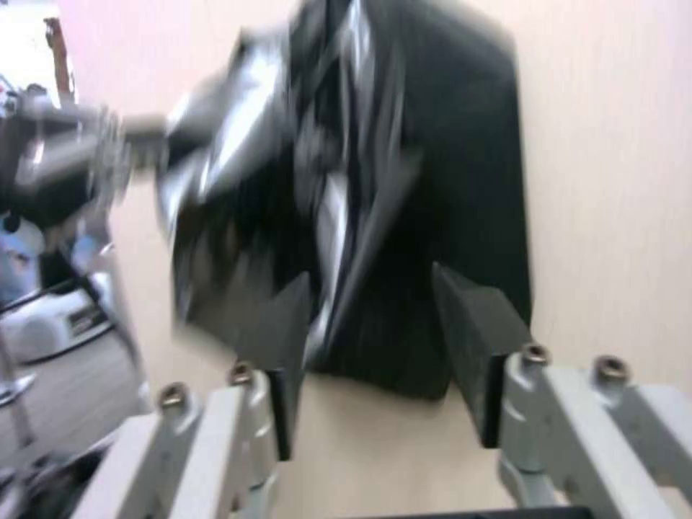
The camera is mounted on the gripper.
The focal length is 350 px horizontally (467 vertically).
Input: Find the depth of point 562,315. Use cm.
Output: It's about 40.4 centimetres away.
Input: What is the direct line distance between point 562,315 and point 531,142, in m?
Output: I'd say 0.154 metres.
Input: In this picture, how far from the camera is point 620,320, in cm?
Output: Around 38.1 centimetres.
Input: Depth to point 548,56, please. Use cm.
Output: Point 548,56 sits about 34.9 centimetres away.
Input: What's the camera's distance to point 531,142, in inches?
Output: The camera is 14.7 inches from point 531,142.
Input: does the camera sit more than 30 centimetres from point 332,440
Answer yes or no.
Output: yes
